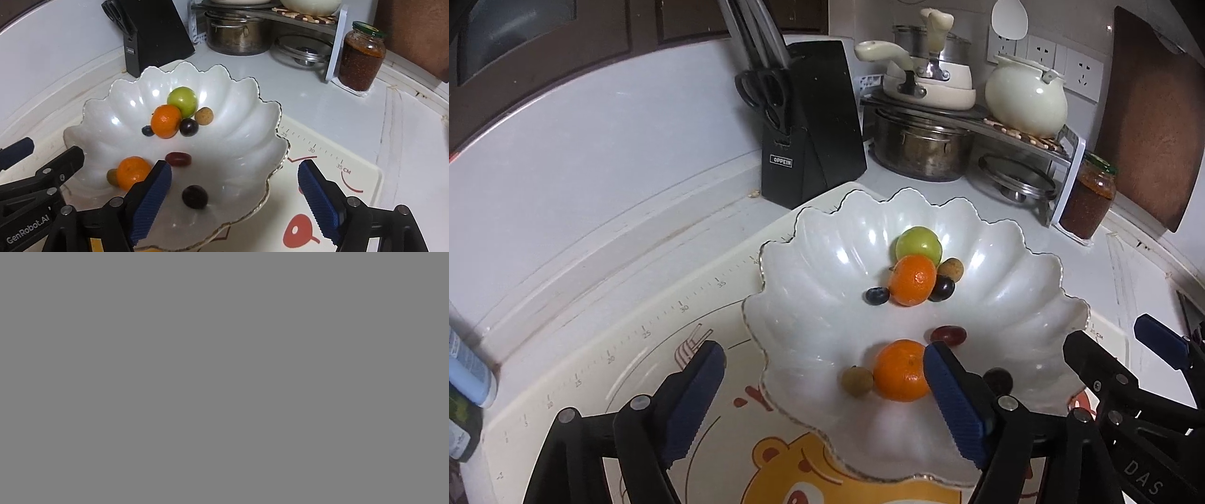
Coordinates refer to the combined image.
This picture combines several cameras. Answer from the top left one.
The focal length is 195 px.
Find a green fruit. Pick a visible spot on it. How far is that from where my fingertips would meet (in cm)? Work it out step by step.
Where the fingertips would meet: pixel (235, 162), depth ~ 12.9 cm
Green fruit: pixel (183, 97), depth ~ 27.5 cm
Forward = object depth - fingertip depth = 27.5 - 12.9 = 14.6 cm
Right of the fingertips ~ -7.5 cm
Down from the fingertips ~ -5.3 cm
Distance = sqrt(forward**2 + right**2 + down**2) = sqrt(14.6**2 + (-7.5)**2 + (-5.3)**2) = 17.2 cm
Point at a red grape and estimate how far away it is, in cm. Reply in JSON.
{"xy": [177, 158], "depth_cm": 22.6}
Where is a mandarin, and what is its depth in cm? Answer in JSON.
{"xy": [166, 121], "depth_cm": 24.8}
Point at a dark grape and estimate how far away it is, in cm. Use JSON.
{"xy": [195, 196], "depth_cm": 18.8}
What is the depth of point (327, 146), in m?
0.268
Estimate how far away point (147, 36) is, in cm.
36.6
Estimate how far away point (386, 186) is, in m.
0.204
